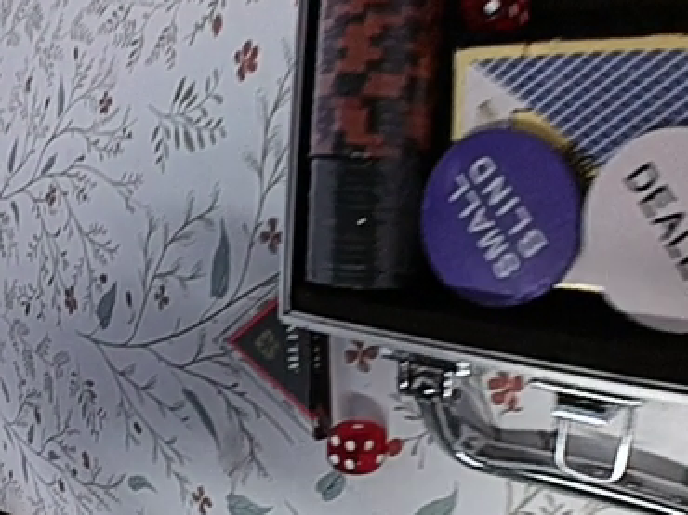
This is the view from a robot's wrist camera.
Query: how far away is the spot at (527, 439) from the camera in this shot
Result: I'd say 18.4 cm.
Query: What distance separates the spot at (320, 38) from the camera?
Result: Roughly 18.1 cm.
Query: Ranking the spot at (0, 318) and the spot at (305, 25) by distance from the camera, which comes out farther?
Result: I'd go with the spot at (0, 318).
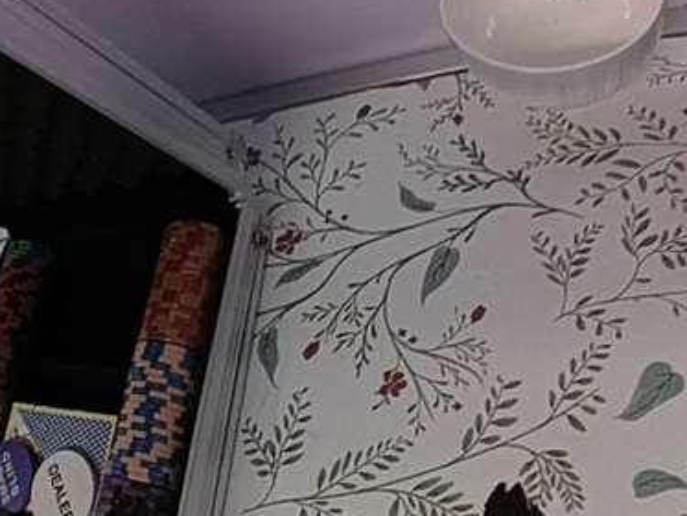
Query: how far away is the spot at (332, 249) from the camera in this shot
Result: I'd say 33.6 cm.
Query: What distance separates the spot at (459, 227) from the camera?
Result: Roughly 31.3 cm.
Query: Ranking the spot at (286, 229) and the spot at (164, 421) by distance from the camera, which comes out farther?
Result: I'd go with the spot at (286, 229).
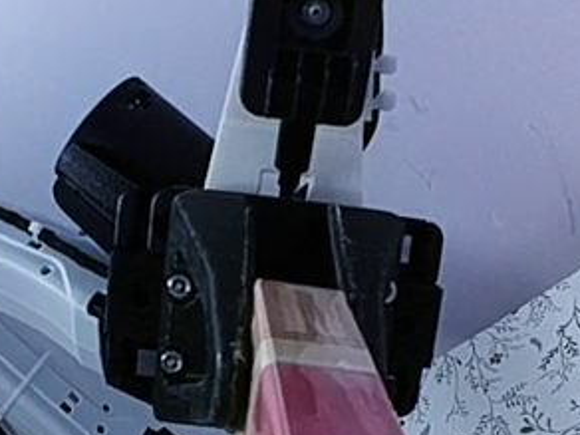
Query: how far away is the spot at (30, 14) from the camera in this shot
Result: I'd say 57.9 cm.
Query: What distance separates the spot at (511, 247) from the camera?
Result: Roughly 66.2 cm.
Query: Ranking the spot at (461, 392) and the spot at (459, 217) by distance from the camera, which comes out farther?
Result: I'd go with the spot at (459, 217).
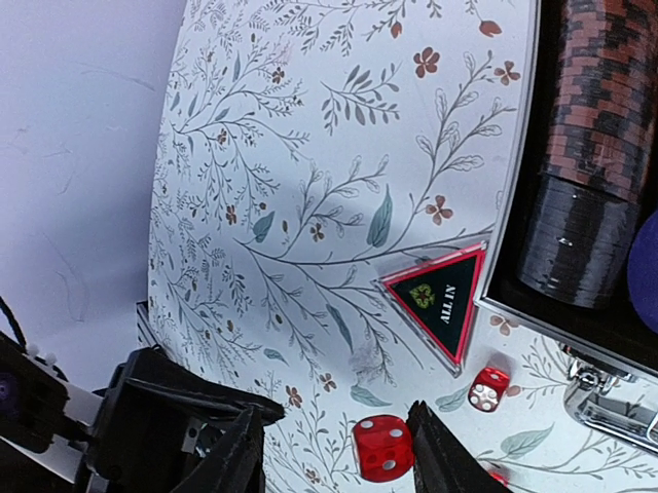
Query: how far away is the spot at (316, 319) from the camera in this shot
Result: I'd say 23.3 cm.
Query: What distance separates the spot at (552, 131) from the camera?
Result: Roughly 9.6 cm.
Query: Ranking the spot at (148, 195) and the spot at (158, 454) by distance from the camera, which comes out farther?
Result: I'd go with the spot at (148, 195).
